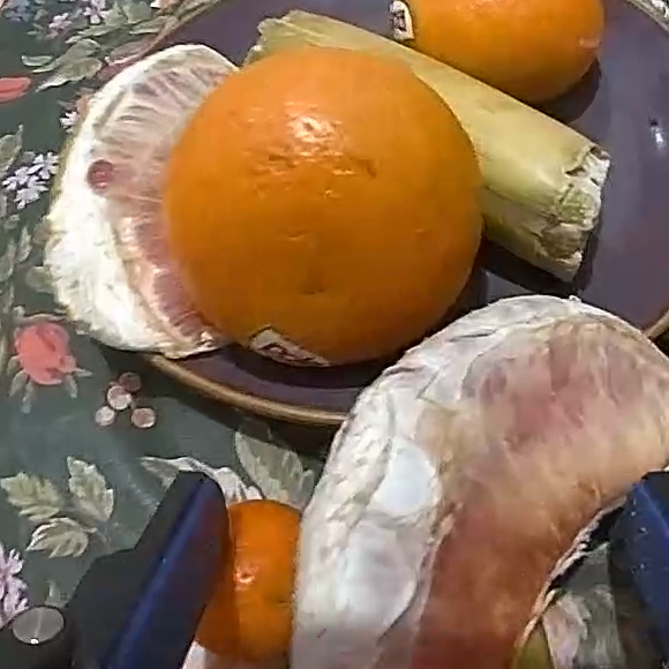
I'd like the distance from the camera to the large orange at (x=322, y=185). Measure in inches.
Answer:
4.8 inches
I'd like the distance from the camera to the dark purple plate. Measure in inches.
Answer:
8.3 inches
I'd like the distance from the camera to the peeled pomelo wedge at (x=475, y=466). Measure in inches.
Answer:
4.2 inches
the large orange at (x=322, y=185) how wide
Measure in inches.
Answer:
2.5 inches
